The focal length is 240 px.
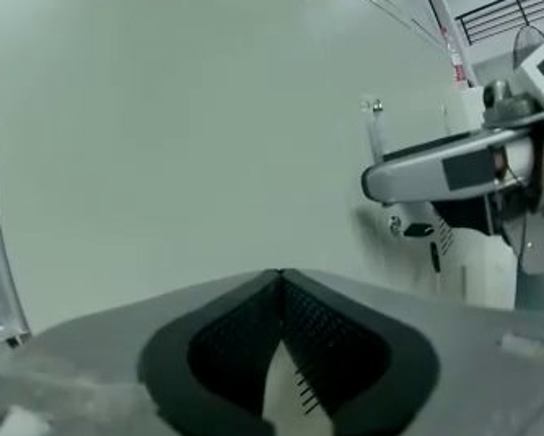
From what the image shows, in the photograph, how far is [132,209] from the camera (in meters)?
0.10

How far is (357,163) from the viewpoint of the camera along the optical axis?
188 millimetres

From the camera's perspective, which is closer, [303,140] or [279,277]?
[279,277]

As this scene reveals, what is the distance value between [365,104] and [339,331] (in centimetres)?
19.1

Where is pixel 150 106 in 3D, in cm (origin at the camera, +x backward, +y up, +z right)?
(-9.4, 4.7, -5.5)

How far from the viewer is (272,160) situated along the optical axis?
13.7cm

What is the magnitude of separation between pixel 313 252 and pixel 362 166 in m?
0.09

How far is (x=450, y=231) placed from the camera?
0.35 m

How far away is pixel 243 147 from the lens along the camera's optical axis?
0.409 feet

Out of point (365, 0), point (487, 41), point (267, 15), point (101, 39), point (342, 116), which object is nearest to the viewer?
point (101, 39)

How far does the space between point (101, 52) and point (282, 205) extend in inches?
4.76

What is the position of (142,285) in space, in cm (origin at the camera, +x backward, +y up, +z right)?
(-10.0, -3.0, -5.3)

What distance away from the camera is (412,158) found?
140 mm

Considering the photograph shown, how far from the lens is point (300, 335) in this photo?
0.10m

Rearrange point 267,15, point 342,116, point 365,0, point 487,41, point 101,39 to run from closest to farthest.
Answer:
point 101,39 < point 267,15 < point 342,116 < point 365,0 < point 487,41

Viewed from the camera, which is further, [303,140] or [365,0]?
[365,0]

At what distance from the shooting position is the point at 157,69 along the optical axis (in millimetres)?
93

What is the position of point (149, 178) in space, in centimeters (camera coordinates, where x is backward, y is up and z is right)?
(-9.8, 1.5, -5.2)

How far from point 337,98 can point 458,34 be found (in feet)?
20.03

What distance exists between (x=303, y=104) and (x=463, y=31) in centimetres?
678.9

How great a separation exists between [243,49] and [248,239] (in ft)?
0.36

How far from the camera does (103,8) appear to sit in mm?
72
